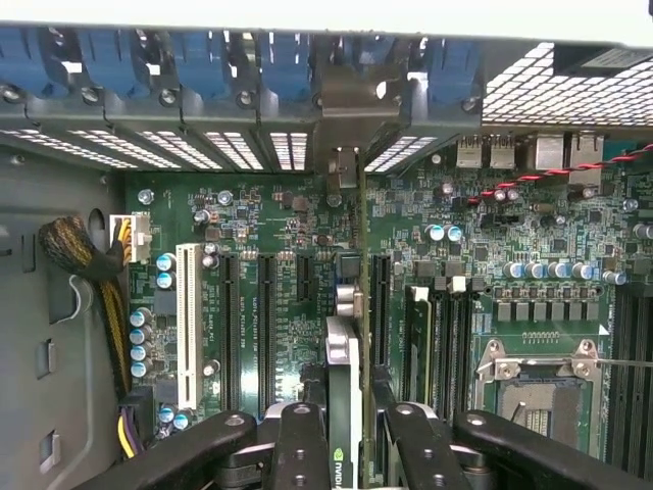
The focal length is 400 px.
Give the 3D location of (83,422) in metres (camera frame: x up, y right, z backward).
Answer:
(-0.080, -0.113, -0.185)

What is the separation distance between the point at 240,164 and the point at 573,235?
0.619 feet

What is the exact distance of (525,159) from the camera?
0.671 feet

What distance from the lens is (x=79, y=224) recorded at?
0.495 feet

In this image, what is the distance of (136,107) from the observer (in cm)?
10.6

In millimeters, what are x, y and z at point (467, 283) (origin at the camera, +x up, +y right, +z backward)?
(-18, 75, -212)

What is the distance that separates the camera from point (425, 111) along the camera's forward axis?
0.111 meters

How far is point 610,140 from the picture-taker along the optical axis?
0.208 m

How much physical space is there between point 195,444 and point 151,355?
0.463 feet

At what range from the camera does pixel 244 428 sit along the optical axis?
0.098 m

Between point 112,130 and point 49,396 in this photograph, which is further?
point 49,396

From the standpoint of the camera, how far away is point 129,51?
9.2 centimetres

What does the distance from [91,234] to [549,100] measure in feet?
0.689

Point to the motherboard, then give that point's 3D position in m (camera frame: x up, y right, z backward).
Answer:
[277,235], at (0.008, -0.026, -0.218)

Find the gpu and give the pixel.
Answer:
(344, 357)

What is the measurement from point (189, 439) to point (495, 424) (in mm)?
74

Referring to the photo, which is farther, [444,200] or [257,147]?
[444,200]

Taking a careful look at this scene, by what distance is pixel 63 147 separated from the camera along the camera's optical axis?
14.4 cm

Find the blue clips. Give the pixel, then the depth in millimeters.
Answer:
(287,61), 95 millimeters

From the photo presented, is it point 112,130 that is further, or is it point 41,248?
point 41,248
